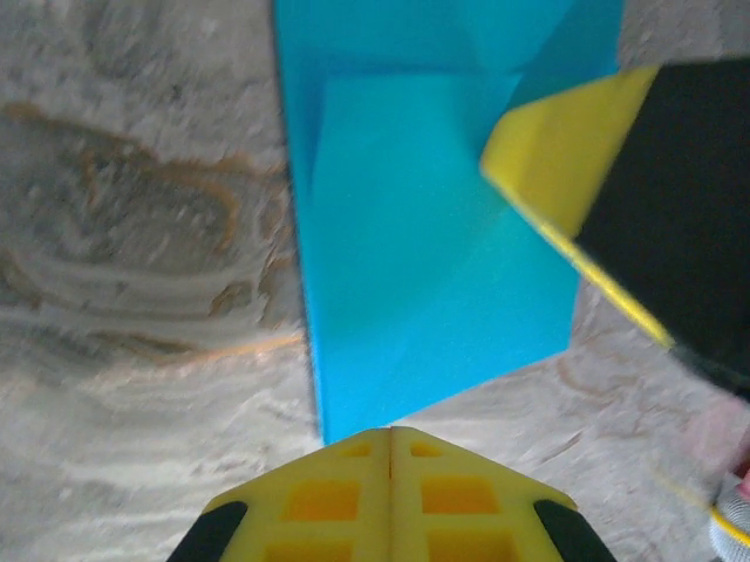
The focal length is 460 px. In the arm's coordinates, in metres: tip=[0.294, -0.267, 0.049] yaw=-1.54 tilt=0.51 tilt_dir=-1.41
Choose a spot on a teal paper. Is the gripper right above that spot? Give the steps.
Teal paper: at (436, 295)
Going straight down, the gripper lands at: (323, 373)
Offset right in the picture ~ 0.034 m
Offset up in the picture ~ 0.015 m
Picture right, in the arm's axes = (cos(yaw), sin(yaw)) = (cos(-1.54), sin(-1.54)) = (0.031, -1.000)
Picture up, in the arm's axes = (-sin(yaw), cos(yaw)) = (1.000, 0.031)
Move = offset right * picture right + offset up * picture up = 0.034 * (0.031, -1.000) + 0.015 * (1.000, 0.031) = (0.016, -0.034) m
Goal = tip + move = (0.294, -0.267) + (0.016, -0.034) = (0.310, -0.301) m
Length of the move = sqrt(0.016**2 + (-0.034)**2) = 0.038 m
Lined up (within 0.02 m)? 0.038 >= 0.02, so no
